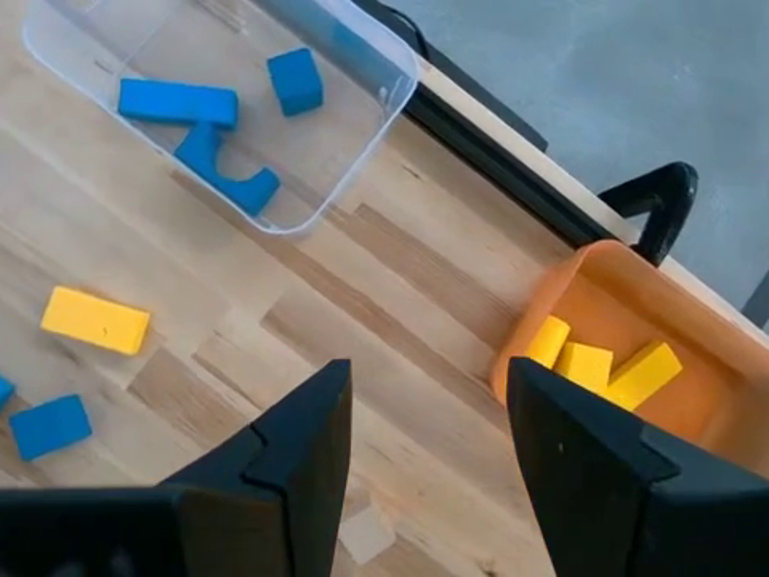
Operator: Treating the image as a 2D array with row 0 at the bottom, is the yellow bar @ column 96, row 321 in a lower-numbered row than the plain cube @ column 297, row 79?
Robot: yes
Operator: If y increases upward from the bottom of the image, is the y of the yellow bar minus the y of the plain cube @ column 297, row 79 positive or negative?
Robot: negative
Operator: To slip past the yellow bar without contact, should the gripper travel along the right or left part of the frame?
Robot: right
Operator: If you average the pixel positions of the yellow bar and the plain cube @ column 297, row 79, is the result to the left or right of the yellow bar?
Robot: right
